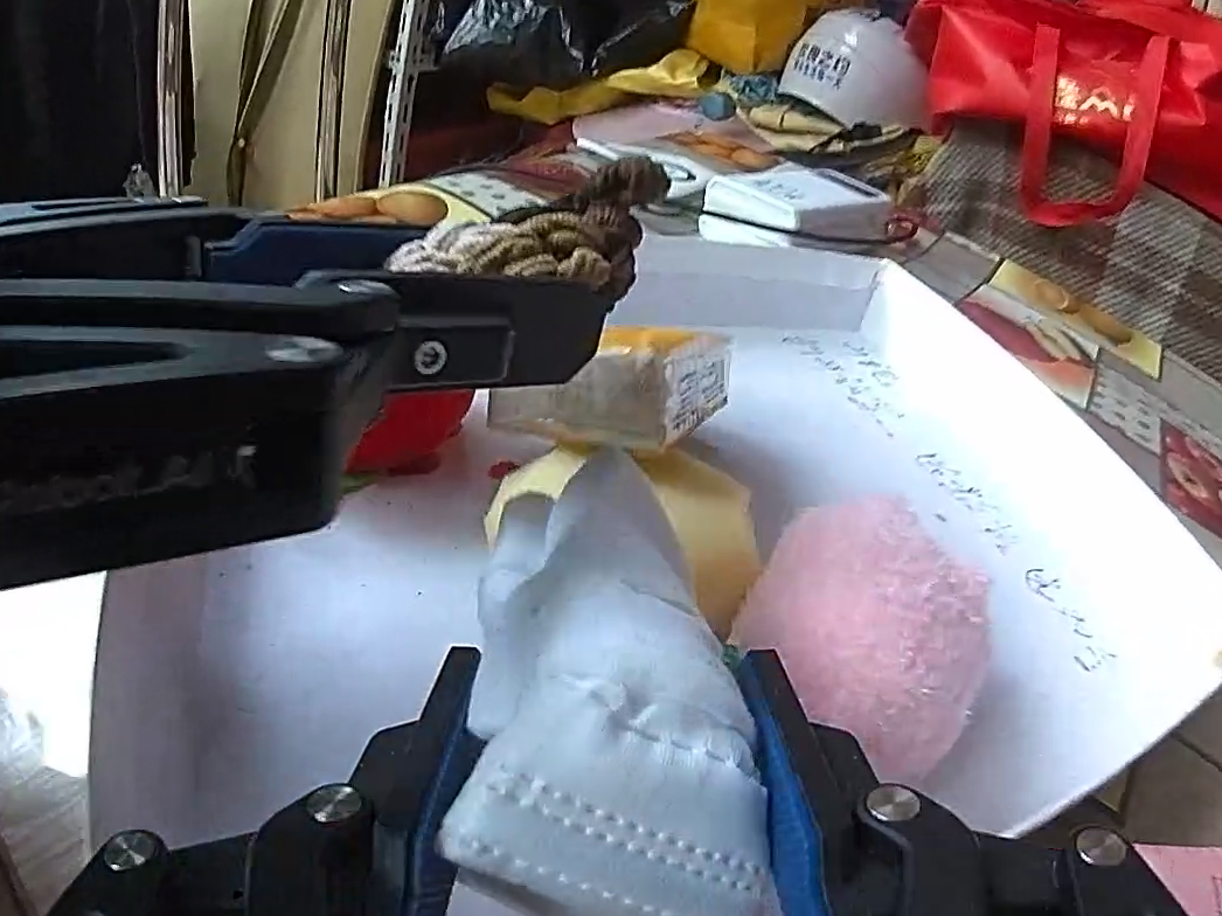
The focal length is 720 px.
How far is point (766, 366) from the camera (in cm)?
30.0
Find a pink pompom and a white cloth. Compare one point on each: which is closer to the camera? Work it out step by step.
Pink pompom: at (876, 625), depth: about 13.5 cm
White cloth: at (610, 810), depth: about 8.3 cm
Comparison: 8.3 < 13.5
Answer: white cloth
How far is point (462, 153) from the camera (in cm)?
110.4
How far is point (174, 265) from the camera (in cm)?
11.6
